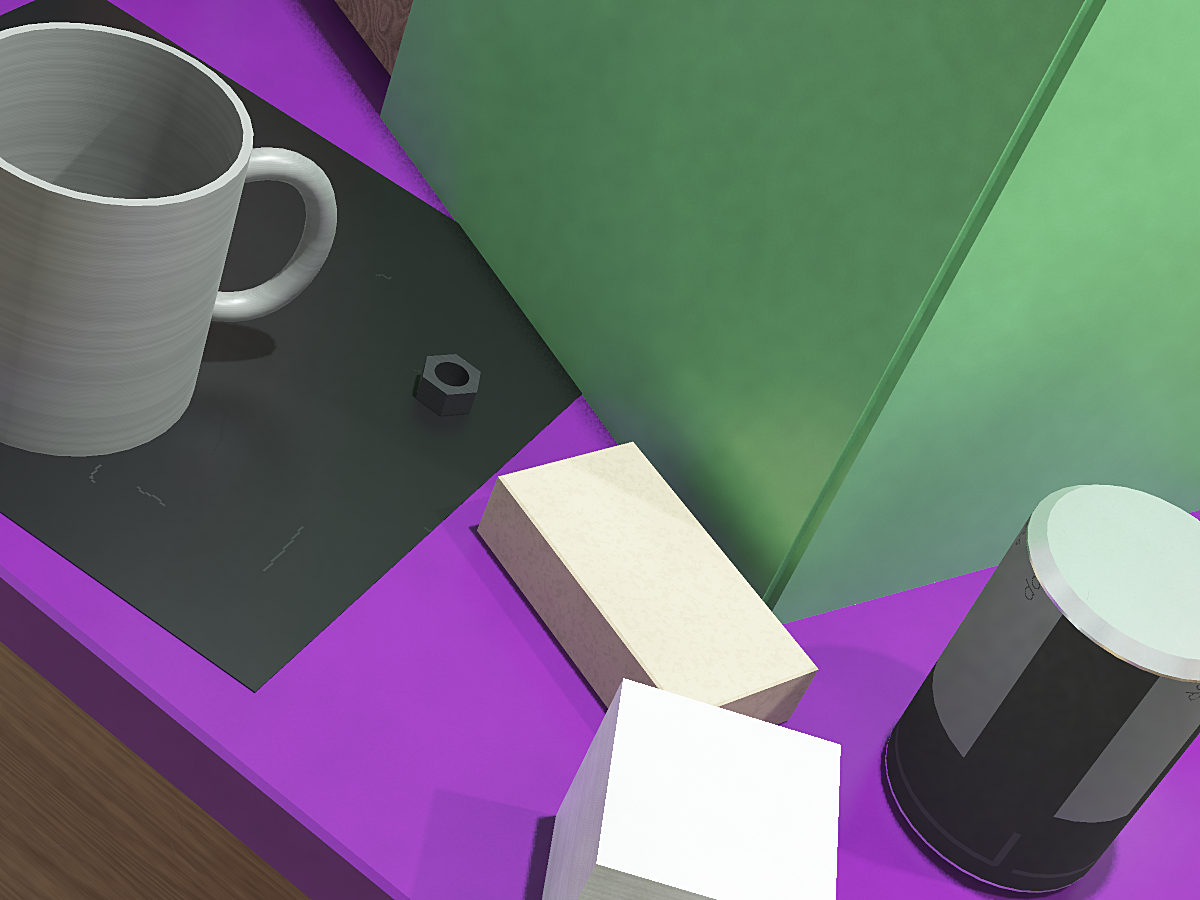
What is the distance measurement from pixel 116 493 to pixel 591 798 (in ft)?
0.613

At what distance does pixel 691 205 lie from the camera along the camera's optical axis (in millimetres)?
657

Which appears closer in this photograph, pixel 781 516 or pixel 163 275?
pixel 163 275

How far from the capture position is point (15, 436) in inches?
24.41

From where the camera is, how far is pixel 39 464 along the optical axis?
62.1 cm

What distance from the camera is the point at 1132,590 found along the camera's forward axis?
563 millimetres

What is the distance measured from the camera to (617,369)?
706 millimetres

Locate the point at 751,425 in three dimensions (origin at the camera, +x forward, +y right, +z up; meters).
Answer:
(0.650, 0.048, 0.008)

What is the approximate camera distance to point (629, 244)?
0.688 metres

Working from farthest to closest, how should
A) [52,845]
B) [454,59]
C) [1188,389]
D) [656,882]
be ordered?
[52,845] > [454,59] > [1188,389] > [656,882]

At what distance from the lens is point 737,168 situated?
63.5cm

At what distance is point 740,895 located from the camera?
1.658 ft

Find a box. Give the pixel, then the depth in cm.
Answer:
(640,586), 62.6 cm

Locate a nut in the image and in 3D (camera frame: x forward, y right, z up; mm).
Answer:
(448, 384), at (706, -53, 23)

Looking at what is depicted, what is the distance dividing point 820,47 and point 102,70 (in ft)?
0.727

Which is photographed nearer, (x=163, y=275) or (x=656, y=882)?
(x=656, y=882)

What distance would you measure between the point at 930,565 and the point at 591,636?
14.2 centimetres

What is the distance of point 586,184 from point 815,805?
0.846 feet

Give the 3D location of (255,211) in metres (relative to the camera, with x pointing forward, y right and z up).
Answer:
(0.743, -0.126, 0.087)
